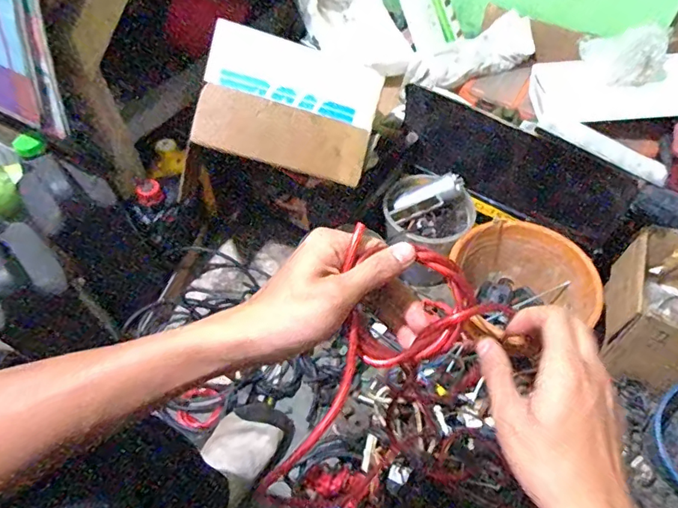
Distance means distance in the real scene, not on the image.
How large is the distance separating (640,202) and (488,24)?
0.520 metres

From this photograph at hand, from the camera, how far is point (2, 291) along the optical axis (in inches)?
27.54

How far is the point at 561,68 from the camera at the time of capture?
2.862ft

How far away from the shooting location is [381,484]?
692 millimetres

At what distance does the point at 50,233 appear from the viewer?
74.1 centimetres

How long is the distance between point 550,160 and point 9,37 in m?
0.862

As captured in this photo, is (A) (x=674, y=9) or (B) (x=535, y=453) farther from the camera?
(A) (x=674, y=9)

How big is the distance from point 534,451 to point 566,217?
28.03 inches

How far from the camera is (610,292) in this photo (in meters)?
0.837

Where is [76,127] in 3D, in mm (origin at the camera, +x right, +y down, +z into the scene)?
(-404, -196, 764)

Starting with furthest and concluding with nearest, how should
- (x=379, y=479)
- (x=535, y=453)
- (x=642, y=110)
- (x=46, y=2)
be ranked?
(x=642, y=110), (x=379, y=479), (x=46, y=2), (x=535, y=453)

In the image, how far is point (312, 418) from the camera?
83.4 centimetres

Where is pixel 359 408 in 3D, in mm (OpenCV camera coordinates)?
(36, 260, 812)

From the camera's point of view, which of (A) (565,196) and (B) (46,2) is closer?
(B) (46,2)

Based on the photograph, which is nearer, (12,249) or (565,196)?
(12,249)

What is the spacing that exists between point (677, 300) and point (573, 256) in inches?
8.73

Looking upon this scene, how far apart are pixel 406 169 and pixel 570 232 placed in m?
0.338

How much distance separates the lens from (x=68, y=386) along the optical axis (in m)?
0.294

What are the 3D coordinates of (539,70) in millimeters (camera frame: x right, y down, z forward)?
(392, -358, 890)

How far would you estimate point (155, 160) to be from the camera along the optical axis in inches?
37.37

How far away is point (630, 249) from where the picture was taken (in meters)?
0.818

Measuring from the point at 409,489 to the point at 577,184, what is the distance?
1.997ft

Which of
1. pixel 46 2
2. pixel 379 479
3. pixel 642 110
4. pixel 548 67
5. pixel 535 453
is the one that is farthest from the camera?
pixel 548 67
